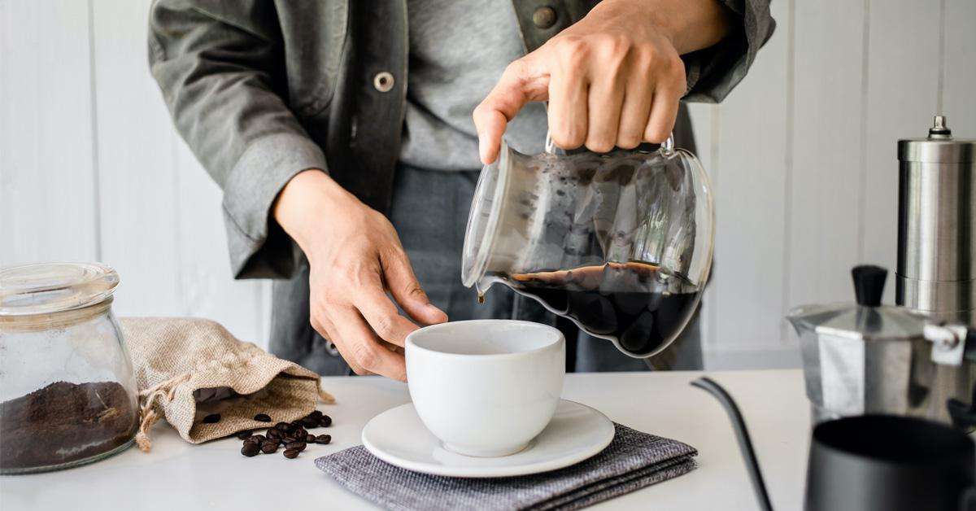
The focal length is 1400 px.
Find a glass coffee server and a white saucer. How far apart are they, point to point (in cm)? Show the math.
Glass coffee server: pixel (596, 238), depth: about 80.5 cm
White saucer: pixel (533, 458), depth: about 77.7 cm
Gap across the image: about 12.7 cm
Depth gap = 80.5 - 77.7 = 2.8 cm
Total distance = sqrt(gap across the image^2 + depth gap^2) = sqrt(12.7^2 + 2.8^2) = 13.0 cm
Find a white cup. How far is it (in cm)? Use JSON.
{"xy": [486, 382], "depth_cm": 76.5}
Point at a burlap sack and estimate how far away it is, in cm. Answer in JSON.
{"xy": [211, 380], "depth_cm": 88.6}
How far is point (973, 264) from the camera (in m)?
0.84
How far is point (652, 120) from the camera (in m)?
0.81
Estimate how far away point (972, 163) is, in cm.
83.3
